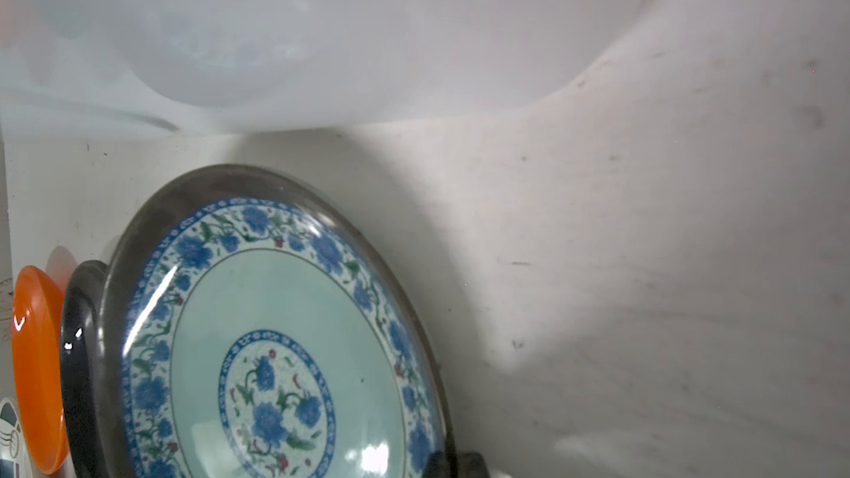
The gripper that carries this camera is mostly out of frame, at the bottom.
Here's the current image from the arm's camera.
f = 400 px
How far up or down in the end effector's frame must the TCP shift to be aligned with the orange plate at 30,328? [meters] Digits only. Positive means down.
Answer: 0.115
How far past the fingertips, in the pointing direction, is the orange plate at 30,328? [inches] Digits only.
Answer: 8.0
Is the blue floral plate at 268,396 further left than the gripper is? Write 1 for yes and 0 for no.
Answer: 1
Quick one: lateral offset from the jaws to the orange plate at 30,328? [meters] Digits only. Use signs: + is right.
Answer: -0.352
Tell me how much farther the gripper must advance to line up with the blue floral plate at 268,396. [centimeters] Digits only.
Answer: 3.6
